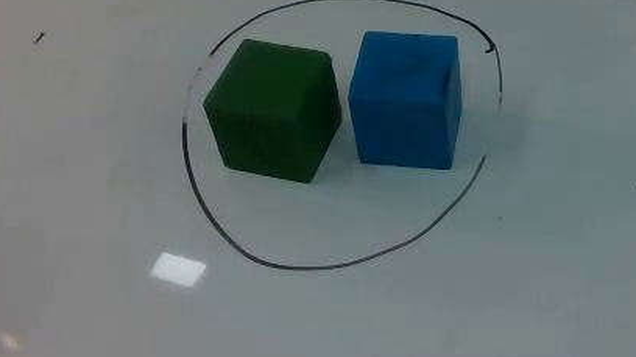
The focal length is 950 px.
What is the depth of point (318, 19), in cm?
57.9
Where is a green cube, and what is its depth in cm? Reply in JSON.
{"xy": [272, 108], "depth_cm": 45.8}
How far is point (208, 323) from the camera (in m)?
0.440
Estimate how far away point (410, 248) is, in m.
0.461
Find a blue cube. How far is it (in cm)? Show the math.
Location: (406, 100)
Opposite edges: (401, 165), (409, 33)
Size in the image = sqrt((409 - 401)**2 + (165 - 33)**2) = 132 px
True size ~ 6.7 cm
Distance = focal length * true size / size in the image = 950 * 6.7 / 132 = 48.2 cm
